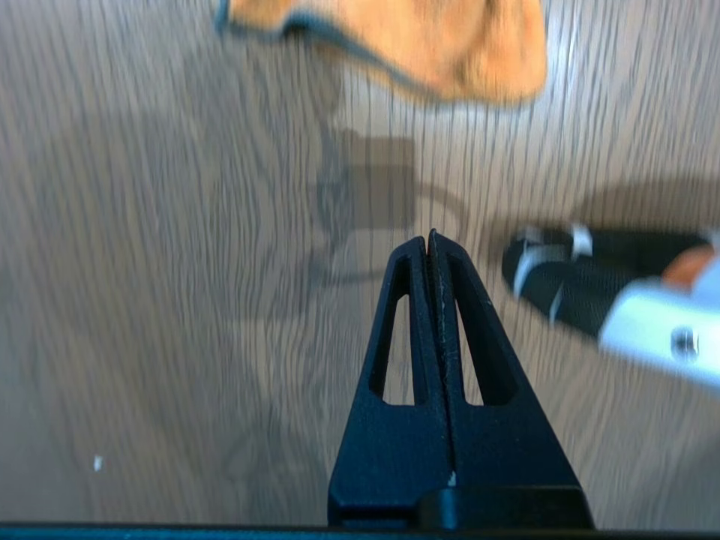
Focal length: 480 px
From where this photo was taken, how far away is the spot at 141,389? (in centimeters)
37.0 cm
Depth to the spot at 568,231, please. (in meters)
0.289 m
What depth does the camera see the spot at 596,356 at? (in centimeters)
34.6 cm
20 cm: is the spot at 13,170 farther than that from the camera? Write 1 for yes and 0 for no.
1
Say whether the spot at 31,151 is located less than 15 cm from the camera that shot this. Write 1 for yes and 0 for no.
0
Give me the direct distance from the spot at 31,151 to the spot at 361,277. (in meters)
0.217 m
